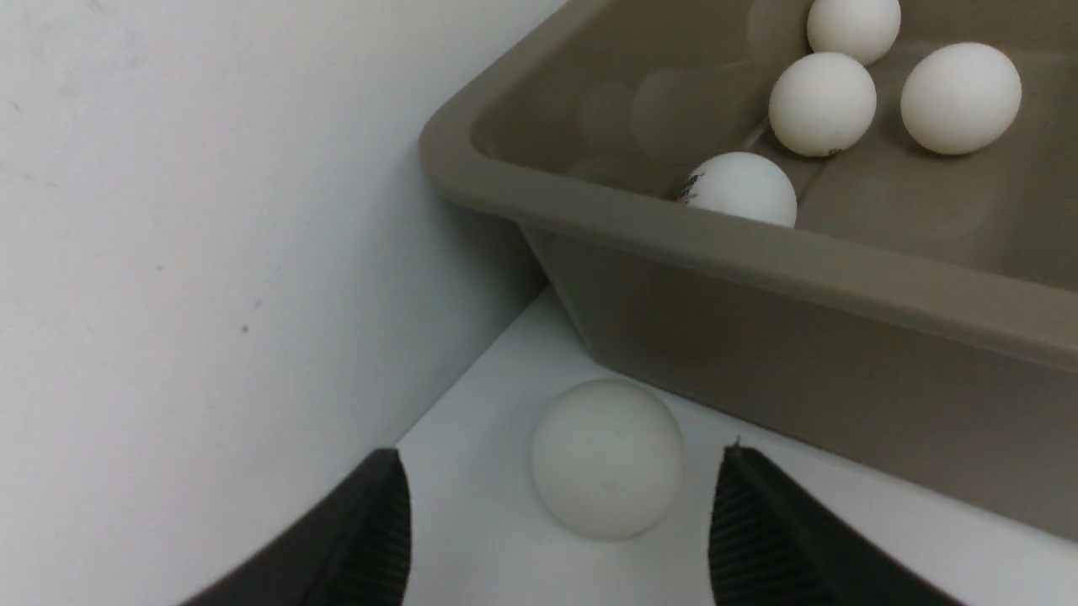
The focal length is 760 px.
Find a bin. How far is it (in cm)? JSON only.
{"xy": [642, 81], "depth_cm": 26.0}
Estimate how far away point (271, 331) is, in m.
0.20
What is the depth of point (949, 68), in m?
0.28
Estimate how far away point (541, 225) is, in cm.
17.3
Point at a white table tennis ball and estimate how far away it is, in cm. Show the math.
Position in the image: (739, 186)
Edges: (692, 173), (796, 196)
Apparent size = √((796 − 692)² + (196 − 173)²) = 107 px
Actual size ≈ 3.8 cm
Depth = focal length × actual size ÷ apparent size = 760 × 3.8 ÷ 107 = 27.0 cm
